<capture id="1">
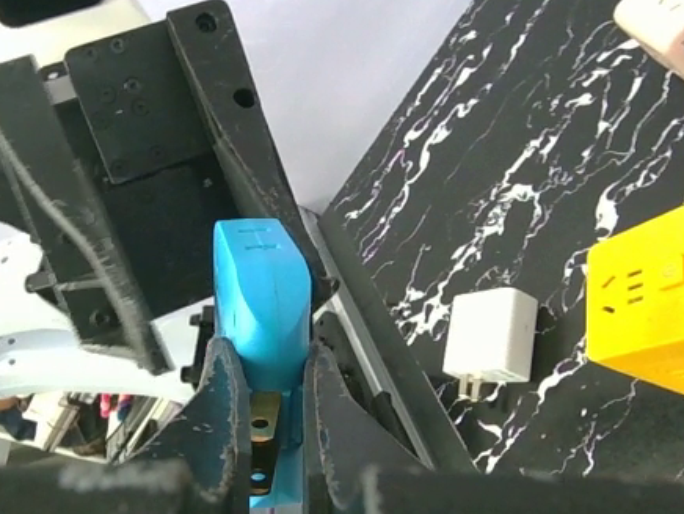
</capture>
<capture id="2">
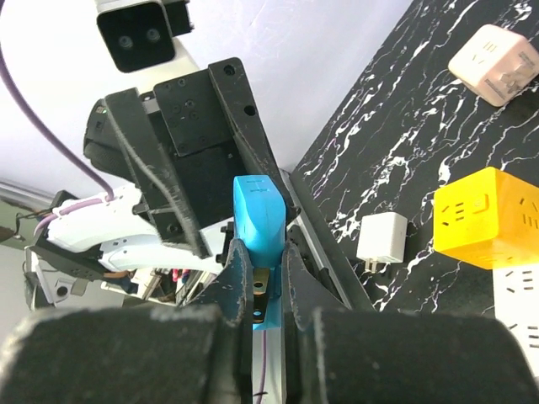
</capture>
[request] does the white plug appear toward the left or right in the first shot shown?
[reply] Right.
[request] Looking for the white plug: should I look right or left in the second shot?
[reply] Right.
